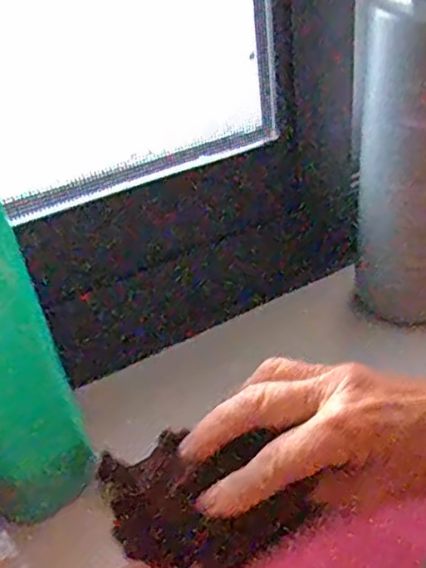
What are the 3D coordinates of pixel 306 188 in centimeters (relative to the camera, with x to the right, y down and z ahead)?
(6.0, -6.0, 40.8)

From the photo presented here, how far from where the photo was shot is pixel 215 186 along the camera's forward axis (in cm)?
44.2

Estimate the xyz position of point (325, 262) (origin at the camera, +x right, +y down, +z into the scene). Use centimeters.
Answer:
(7.6, -1.4, 42.4)

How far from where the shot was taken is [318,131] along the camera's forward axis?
38.3 centimetres

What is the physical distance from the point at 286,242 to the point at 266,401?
0.161 meters

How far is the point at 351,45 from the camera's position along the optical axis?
34.3 cm

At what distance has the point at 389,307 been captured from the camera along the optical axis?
1.360 feet

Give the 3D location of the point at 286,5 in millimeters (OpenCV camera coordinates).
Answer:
(42, -151, 360)

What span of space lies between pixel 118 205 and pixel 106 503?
21.5 centimetres

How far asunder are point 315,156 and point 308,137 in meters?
0.012

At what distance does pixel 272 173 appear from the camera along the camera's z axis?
16.46 inches

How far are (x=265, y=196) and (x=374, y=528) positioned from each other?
0.723 feet

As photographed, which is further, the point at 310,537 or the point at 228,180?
the point at 228,180

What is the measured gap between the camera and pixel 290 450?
282 millimetres

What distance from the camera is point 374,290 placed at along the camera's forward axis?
0.414 meters

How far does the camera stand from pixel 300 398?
0.294 m

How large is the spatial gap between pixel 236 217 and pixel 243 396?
0.170 metres

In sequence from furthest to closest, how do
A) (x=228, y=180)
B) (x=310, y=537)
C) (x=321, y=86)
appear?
(x=228, y=180)
(x=321, y=86)
(x=310, y=537)

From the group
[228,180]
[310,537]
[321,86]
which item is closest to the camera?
[310,537]

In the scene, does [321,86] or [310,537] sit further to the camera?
[321,86]

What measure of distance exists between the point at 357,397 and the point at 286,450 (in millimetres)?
40

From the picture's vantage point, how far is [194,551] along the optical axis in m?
0.327
